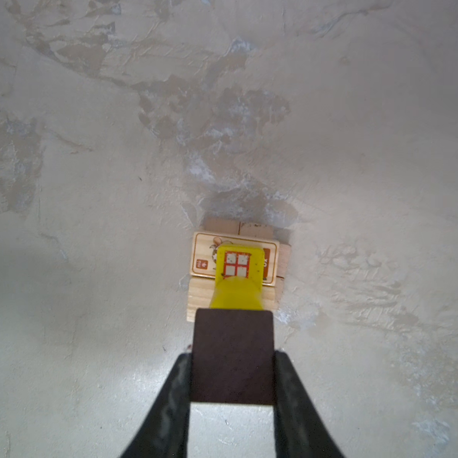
* **the brown block at 234,334 depth (from camera):** 9.6 cm
* **the brown block at 234,334 width, estimated:** 2.9 cm
